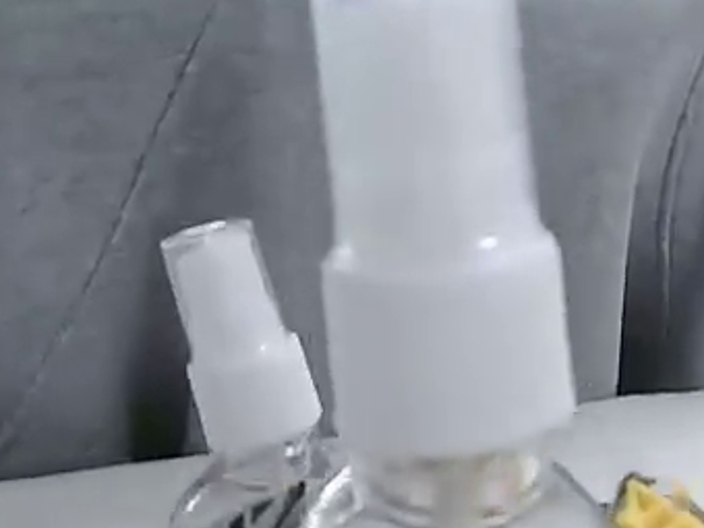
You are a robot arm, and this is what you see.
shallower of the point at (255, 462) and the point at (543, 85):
the point at (255, 462)
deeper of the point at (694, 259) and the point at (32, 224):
the point at (694, 259)
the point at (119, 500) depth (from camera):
0.451 m
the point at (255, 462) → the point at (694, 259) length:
0.382 m
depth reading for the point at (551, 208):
0.466 m
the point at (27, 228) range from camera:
0.443 m
